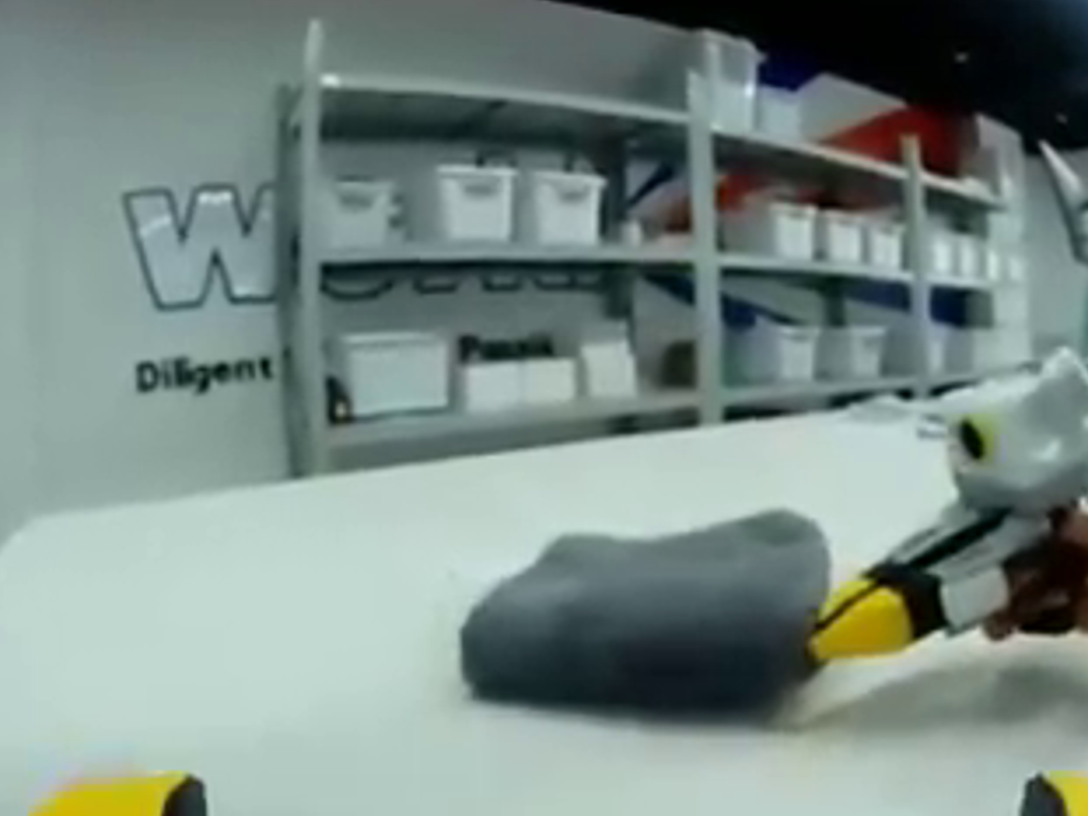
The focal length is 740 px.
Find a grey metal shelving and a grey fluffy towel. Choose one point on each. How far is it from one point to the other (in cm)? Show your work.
Grey metal shelving: pixel (561, 131), depth ≈ 282.4 cm
Grey fluffy towel: pixel (694, 621), depth ≈ 36.2 cm
Gap across the image ≈ 142.8 cm
Depth gap = 282.4 − 36.2 = 246.2 cm
Distance = √(gap across the image² + depth gap²) = √(142.8² + 246.2²) = 284.6 cm
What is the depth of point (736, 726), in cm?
34.8
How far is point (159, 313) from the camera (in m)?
2.310
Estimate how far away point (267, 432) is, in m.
2.586
